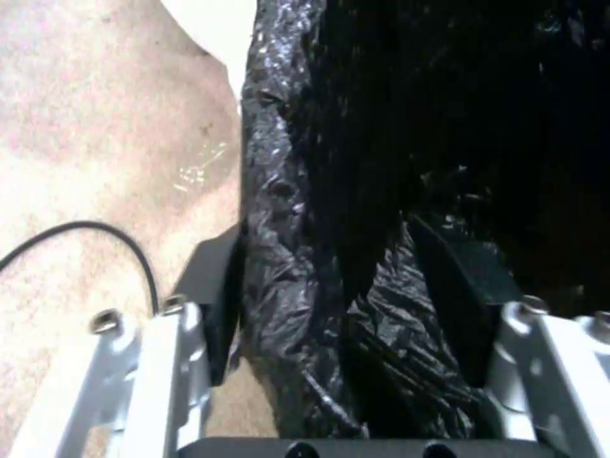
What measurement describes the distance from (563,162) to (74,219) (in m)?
0.59

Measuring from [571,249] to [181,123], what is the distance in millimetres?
553

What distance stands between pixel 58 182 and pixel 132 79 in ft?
0.64

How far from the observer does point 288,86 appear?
0.406 feet

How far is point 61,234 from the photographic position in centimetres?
46.3

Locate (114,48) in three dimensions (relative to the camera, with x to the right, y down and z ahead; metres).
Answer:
(-0.387, -0.276, 0.616)

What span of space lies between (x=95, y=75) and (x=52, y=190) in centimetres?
20.0

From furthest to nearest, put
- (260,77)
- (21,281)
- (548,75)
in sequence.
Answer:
(21,281) > (548,75) > (260,77)

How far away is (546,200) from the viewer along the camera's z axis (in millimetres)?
201

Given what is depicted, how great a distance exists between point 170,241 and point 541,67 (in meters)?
0.45

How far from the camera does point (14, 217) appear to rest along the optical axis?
46.4cm

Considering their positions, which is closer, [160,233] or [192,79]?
[160,233]

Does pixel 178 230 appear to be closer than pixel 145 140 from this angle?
Yes

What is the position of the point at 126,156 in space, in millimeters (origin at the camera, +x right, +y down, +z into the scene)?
(-306, -97, 523)

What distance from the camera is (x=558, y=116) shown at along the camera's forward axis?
184 mm

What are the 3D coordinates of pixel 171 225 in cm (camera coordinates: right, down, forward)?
(-20.7, -0.8, 47.4)

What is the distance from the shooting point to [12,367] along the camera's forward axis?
380mm

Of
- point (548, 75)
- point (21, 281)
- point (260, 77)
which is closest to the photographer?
point (260, 77)

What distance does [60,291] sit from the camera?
1.402ft

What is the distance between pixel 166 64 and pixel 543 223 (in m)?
0.64

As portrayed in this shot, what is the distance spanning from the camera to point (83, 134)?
534 mm

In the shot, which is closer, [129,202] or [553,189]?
[553,189]

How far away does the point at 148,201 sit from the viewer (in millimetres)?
493
